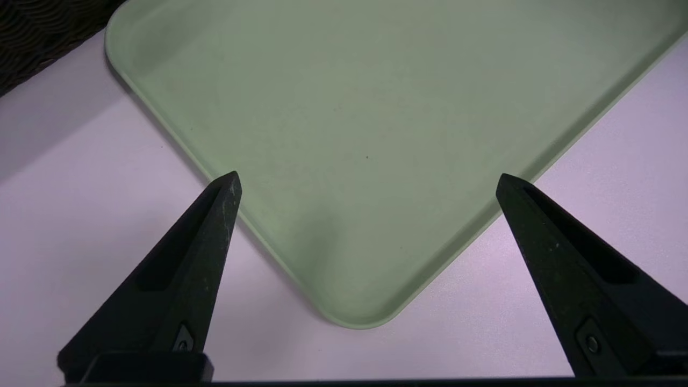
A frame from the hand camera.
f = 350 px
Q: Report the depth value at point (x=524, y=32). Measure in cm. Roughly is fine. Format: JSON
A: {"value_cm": 26}
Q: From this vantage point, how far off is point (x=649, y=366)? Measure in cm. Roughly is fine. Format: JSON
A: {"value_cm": 6}
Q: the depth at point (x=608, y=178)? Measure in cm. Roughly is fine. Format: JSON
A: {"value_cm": 25}
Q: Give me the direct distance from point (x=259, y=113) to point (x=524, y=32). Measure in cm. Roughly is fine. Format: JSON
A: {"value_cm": 21}
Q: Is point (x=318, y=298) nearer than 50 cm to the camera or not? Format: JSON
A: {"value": true}
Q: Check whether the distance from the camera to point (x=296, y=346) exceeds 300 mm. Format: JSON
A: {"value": false}
